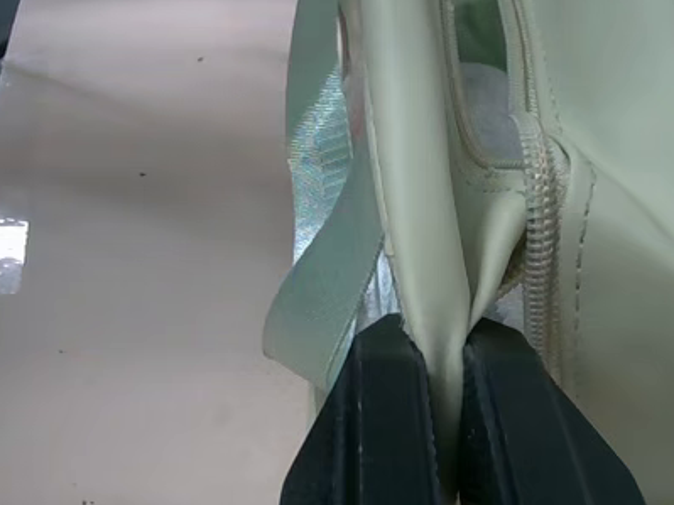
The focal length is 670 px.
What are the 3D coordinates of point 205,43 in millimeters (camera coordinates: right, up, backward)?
(-75, 120, -386)

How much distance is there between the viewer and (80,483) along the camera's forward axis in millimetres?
213

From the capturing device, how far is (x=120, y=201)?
30.1 centimetres

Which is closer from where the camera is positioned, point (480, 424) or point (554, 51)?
point (480, 424)

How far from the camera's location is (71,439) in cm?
22.4

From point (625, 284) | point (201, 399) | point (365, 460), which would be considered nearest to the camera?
point (365, 460)

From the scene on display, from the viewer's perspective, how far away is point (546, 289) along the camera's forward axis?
0.094 m

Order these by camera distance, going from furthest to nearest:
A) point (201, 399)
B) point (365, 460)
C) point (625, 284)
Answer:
point (201, 399)
point (625, 284)
point (365, 460)

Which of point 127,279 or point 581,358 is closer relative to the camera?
point 581,358

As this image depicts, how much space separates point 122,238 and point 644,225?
233 millimetres

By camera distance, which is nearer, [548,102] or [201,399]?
[548,102]

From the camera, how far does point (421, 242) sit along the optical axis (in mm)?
84

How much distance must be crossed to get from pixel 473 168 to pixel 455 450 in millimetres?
42

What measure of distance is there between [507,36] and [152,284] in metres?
0.190

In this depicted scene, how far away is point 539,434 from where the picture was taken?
2.61 inches

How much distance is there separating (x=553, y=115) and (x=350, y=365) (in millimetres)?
55

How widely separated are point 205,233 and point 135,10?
0.655 ft

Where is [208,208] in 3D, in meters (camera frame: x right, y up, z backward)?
(-0.056, 0.019, -0.296)

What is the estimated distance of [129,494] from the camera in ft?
0.691

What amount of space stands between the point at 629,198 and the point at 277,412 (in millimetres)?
158

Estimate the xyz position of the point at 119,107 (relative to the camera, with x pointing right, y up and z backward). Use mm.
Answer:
(-111, 75, -348)

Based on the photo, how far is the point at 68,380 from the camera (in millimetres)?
239

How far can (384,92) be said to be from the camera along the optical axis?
0.314 ft
